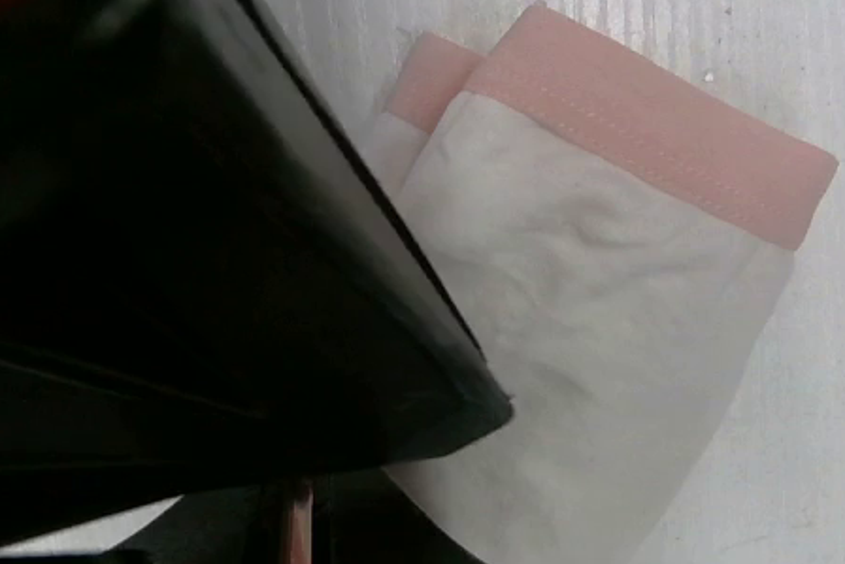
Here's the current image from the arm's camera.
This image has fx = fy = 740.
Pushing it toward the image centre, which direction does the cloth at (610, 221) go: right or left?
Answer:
left
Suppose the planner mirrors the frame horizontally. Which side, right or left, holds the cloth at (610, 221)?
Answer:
left
